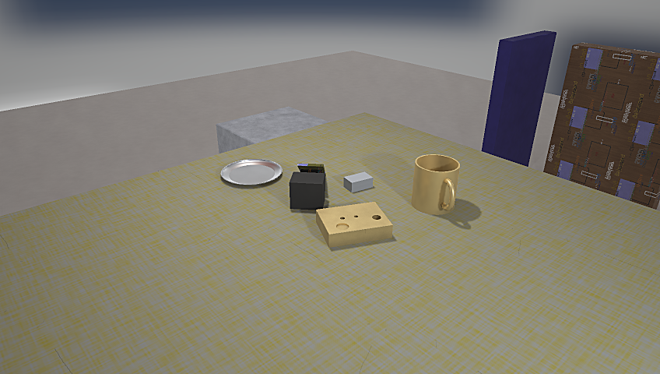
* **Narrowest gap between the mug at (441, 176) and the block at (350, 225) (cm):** 8.5
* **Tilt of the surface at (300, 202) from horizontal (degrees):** 90
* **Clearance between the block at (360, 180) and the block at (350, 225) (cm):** 9.6
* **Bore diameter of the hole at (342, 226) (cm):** 2.3
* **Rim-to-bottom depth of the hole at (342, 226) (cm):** 0.3
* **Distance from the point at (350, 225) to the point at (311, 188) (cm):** 12.7
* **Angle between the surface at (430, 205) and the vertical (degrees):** 0
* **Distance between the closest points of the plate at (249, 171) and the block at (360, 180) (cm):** 14.5
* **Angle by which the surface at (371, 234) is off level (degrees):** 90
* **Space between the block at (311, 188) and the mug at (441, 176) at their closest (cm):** 17.6
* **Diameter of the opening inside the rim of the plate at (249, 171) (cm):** 13.4
